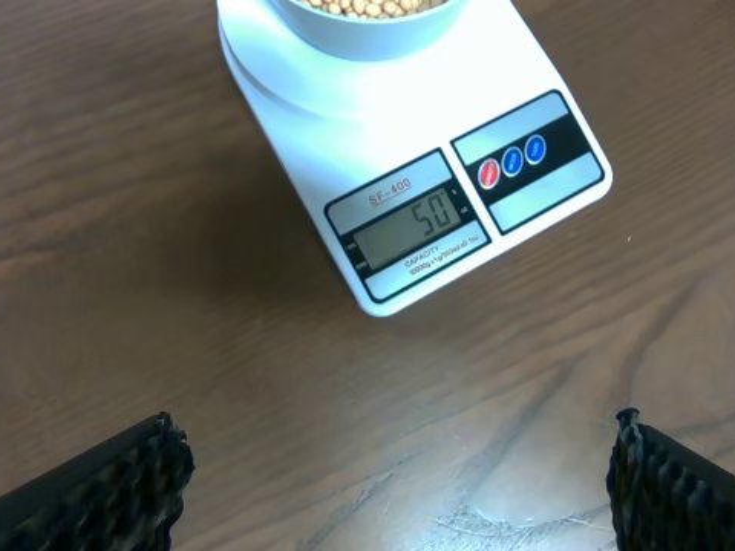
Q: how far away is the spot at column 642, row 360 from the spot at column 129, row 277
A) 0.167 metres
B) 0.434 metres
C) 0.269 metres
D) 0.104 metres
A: C) 0.269 metres
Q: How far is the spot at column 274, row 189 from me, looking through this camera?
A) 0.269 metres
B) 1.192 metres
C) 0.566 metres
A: A) 0.269 metres
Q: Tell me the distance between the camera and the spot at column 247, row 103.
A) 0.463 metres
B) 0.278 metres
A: B) 0.278 metres
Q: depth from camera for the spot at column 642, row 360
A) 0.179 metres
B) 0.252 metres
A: B) 0.252 metres
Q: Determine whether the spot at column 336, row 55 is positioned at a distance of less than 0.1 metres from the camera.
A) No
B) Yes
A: A) No
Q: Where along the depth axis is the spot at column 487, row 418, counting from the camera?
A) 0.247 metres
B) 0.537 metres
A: A) 0.247 metres
